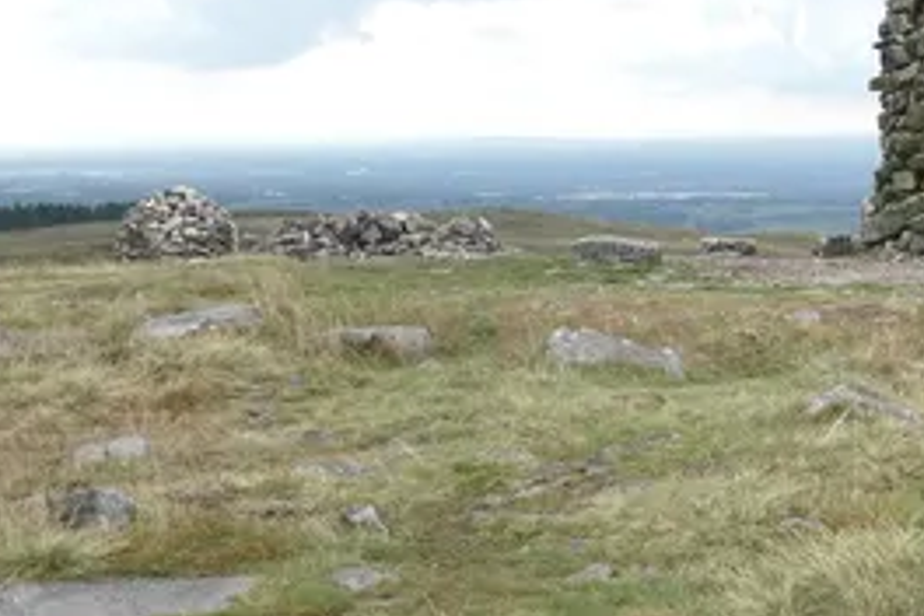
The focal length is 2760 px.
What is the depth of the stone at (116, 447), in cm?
1170.0
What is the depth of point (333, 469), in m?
10.570
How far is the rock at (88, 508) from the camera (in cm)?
1030.0
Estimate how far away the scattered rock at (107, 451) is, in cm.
1170.0
